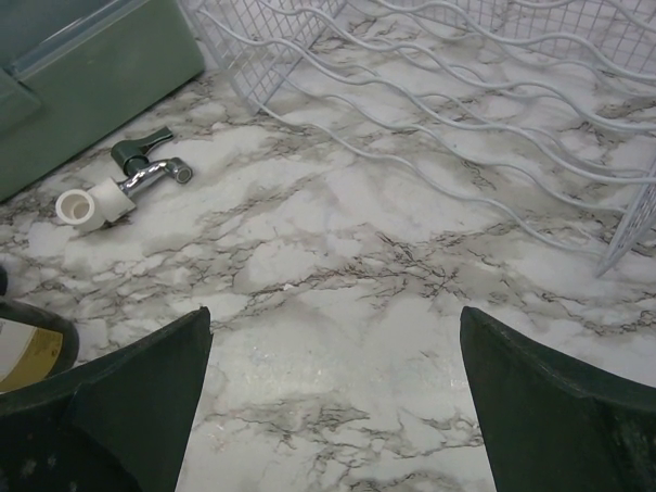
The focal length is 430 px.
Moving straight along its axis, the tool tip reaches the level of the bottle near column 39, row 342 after 4 inches.
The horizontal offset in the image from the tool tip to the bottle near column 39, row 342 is 10 inches to the left.
